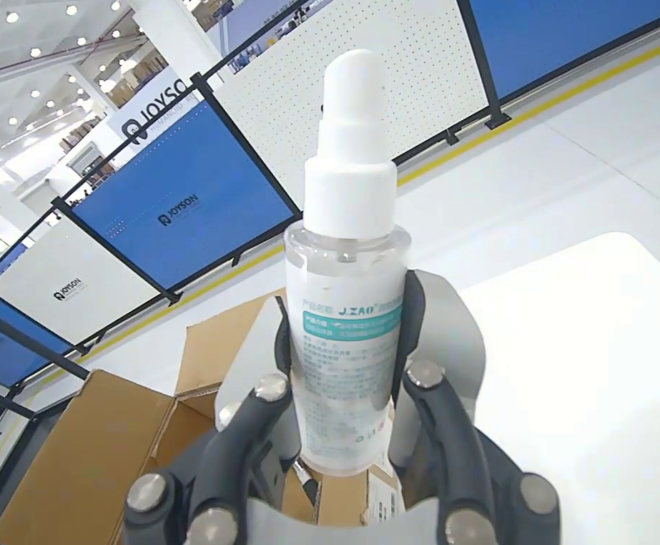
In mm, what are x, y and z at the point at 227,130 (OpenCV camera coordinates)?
(-670, -912, 2322)

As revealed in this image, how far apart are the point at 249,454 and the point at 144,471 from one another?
50.5cm

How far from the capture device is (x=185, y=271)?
3.088 m

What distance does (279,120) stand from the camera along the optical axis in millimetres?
2281

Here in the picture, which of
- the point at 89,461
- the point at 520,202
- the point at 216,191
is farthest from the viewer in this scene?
the point at 216,191

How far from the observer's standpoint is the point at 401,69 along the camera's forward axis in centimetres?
206.9

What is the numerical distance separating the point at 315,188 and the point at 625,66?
2.720 m

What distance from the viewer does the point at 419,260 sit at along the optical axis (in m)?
1.710

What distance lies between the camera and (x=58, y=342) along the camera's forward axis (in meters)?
3.479

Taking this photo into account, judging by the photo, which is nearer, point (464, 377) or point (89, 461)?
point (464, 377)

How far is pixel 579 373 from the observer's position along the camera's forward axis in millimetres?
372

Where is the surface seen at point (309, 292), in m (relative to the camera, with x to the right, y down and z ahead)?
(-0.006, 0.007, 0.097)

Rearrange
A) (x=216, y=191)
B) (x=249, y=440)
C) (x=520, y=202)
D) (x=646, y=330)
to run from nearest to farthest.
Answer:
(x=249, y=440) → (x=646, y=330) → (x=520, y=202) → (x=216, y=191)

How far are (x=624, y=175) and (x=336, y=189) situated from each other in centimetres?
179.1

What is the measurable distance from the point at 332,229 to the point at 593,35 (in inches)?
109.81

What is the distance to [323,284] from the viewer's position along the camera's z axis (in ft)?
0.307

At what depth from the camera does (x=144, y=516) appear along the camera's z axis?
0.211 ft

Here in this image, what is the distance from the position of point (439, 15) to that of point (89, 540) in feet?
8.112

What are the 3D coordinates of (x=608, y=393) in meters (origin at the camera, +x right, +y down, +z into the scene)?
(0.305, 0.135, 0.341)

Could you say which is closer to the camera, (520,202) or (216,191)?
(520,202)

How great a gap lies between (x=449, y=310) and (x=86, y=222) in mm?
3296

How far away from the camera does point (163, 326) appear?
9.530ft

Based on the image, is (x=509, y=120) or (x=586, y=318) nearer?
(x=586, y=318)
